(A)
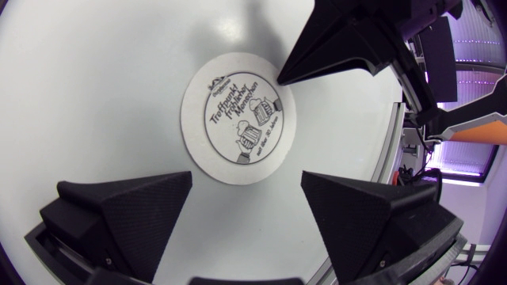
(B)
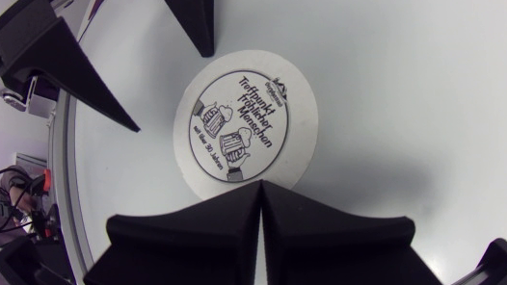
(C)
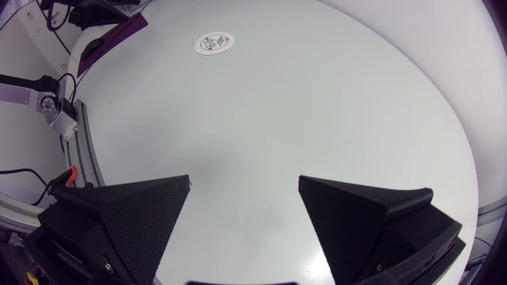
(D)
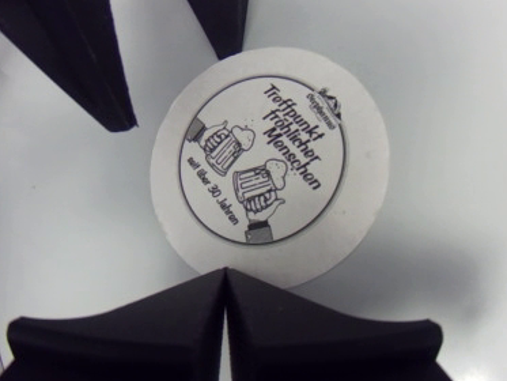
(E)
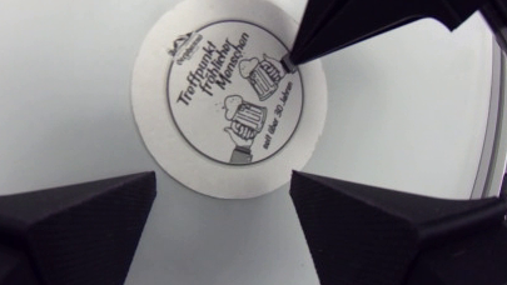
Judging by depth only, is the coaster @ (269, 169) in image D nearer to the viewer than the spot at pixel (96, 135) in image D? Yes
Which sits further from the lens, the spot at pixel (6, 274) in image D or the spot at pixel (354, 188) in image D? The spot at pixel (6, 274) in image D
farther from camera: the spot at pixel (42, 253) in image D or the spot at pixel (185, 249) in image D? The spot at pixel (42, 253) in image D
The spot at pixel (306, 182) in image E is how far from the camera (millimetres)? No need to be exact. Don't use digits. One hundred eleven millimetres
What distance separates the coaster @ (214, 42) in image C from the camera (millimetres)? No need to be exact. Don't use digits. Four hundred eight millimetres
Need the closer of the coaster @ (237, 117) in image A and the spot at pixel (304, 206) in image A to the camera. The coaster @ (237, 117) in image A
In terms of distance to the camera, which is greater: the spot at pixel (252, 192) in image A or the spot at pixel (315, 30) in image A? The spot at pixel (252, 192) in image A
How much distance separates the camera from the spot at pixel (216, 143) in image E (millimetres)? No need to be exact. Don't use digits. One hundred twenty-nine millimetres
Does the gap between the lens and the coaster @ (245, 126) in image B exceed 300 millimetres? No
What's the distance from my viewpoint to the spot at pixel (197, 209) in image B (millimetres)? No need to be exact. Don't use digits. Eighty-one millimetres
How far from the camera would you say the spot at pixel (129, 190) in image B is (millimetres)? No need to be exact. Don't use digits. One hundred seventy-six millimetres
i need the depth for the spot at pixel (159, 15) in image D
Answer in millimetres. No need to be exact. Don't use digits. One hundred sixty-seven millimetres
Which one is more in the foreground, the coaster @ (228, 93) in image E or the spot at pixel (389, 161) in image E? The coaster @ (228, 93) in image E
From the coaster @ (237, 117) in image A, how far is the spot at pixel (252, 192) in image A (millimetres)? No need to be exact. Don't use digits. Sixty-two millimetres
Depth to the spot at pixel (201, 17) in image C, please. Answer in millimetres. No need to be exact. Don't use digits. Four hundred eighty-three millimetres
